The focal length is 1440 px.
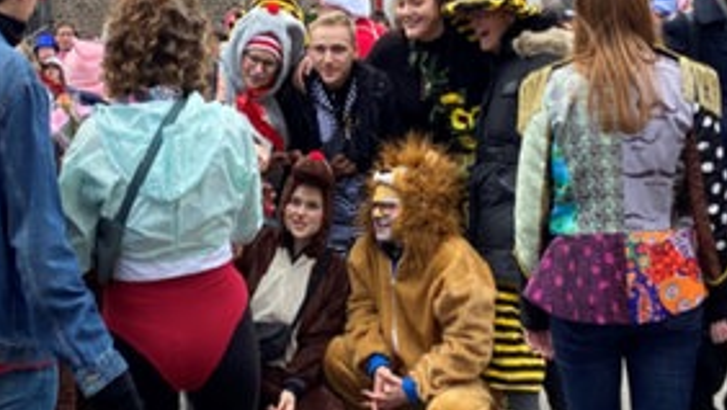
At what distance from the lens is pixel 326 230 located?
5813 mm

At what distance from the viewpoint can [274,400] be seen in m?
5.63

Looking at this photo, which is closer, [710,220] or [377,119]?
[710,220]

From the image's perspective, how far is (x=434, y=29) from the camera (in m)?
6.00

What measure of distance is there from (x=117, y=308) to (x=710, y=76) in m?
1.80

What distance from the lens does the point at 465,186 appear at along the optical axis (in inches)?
227

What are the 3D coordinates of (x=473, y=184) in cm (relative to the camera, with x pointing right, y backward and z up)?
(43, -578, 8)

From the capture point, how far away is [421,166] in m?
5.61

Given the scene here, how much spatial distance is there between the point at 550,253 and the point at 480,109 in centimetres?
186

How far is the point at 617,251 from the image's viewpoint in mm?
3997

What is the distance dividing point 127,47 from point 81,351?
2.97 ft

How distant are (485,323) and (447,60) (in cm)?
117

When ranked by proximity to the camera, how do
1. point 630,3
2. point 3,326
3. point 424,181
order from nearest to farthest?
point 3,326, point 630,3, point 424,181

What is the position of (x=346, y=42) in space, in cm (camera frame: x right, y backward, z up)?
(-7, -600, 66)

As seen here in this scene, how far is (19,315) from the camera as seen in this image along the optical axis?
3.29 metres

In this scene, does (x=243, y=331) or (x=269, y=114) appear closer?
(x=243, y=331)

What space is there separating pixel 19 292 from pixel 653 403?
180 centimetres

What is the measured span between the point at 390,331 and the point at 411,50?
1237mm

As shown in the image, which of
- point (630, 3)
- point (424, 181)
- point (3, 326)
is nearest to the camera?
point (3, 326)

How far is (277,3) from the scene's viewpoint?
6.34 m

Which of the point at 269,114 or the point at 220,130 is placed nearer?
the point at 220,130

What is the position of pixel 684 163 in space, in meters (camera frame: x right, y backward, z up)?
(0.90, -4.15, 0.11)

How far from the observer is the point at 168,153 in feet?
11.7
